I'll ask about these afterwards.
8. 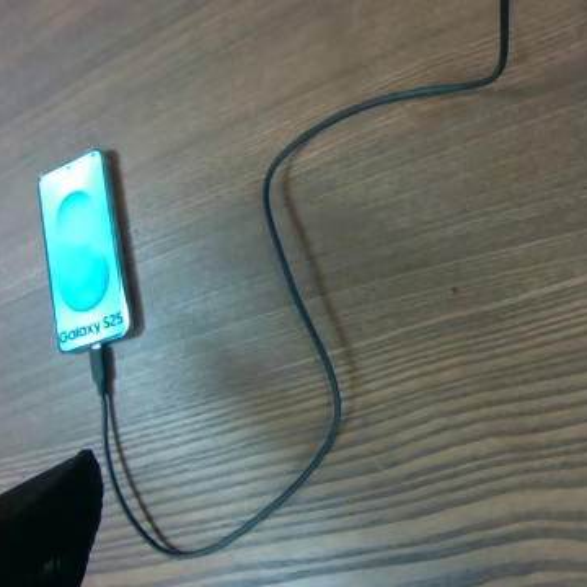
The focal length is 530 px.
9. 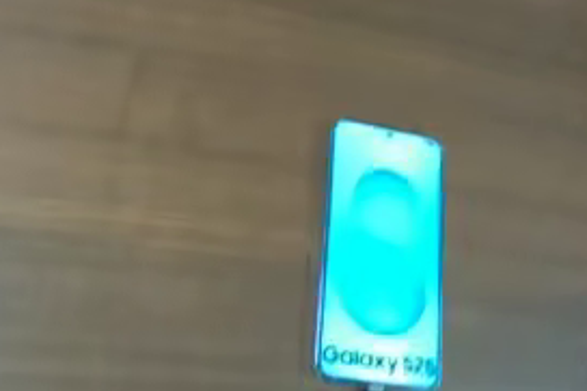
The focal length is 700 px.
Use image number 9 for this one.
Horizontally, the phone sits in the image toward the right.
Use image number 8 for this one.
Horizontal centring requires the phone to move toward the right.
